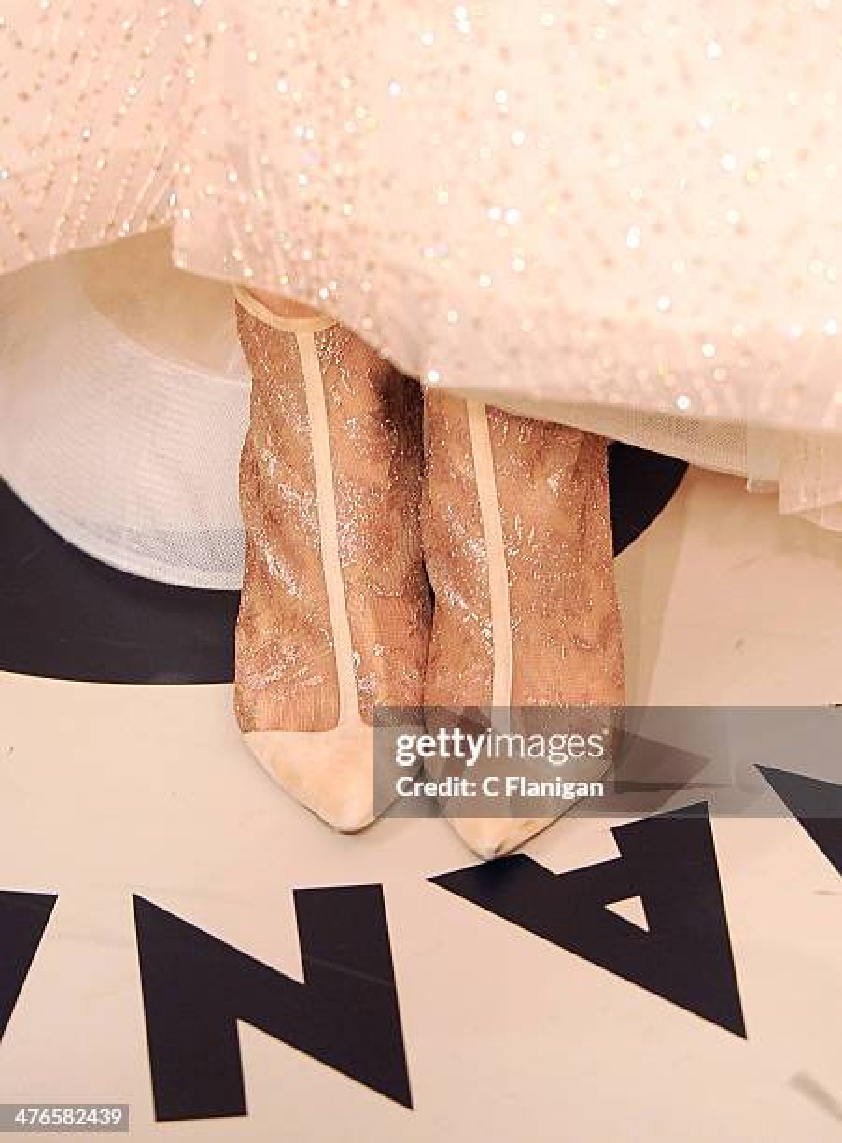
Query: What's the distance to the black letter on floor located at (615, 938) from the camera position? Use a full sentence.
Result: By my estimate, the black letter on floor located at (615, 938) is 1.102 meters from the camera.
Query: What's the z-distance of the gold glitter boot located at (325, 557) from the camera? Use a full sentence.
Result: The gold glitter boot located at (325, 557) lies at roughly 1.163 meters from the camera.
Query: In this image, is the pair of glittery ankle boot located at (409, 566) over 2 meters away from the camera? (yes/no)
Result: no
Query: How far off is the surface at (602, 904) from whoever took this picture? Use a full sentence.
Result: The distance from the camera to the surface at (602, 904) is 1.117 meters.
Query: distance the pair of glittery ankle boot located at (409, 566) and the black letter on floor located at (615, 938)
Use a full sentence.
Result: The real-world distance between the pair of glittery ankle boot located at (409, 566) and the black letter on floor located at (615, 938) is approximately 0.199 meters.
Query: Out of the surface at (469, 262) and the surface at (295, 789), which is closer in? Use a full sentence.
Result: The nearer to the camera, of the surface at (469, 262) and the surface at (295, 789), is the surface at (469, 262).
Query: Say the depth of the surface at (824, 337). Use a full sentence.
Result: In this image, the depth of the surface at (824, 337) is roughly 0.966 meters.
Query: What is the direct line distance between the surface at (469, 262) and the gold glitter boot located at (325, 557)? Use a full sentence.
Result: Measured in 3D, the distance from the surface at (469, 262) to the gold glitter boot located at (325, 557) is 0.231 meters.
